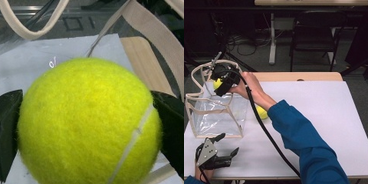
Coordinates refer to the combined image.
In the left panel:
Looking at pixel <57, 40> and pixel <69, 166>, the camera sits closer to pixel <69, 166>.
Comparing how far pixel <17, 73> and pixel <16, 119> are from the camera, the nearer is pixel <16, 119>.
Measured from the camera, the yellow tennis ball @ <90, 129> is 0.068 m away.
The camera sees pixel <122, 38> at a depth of 0.452 m.
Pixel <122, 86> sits 0.077 m from the camera.
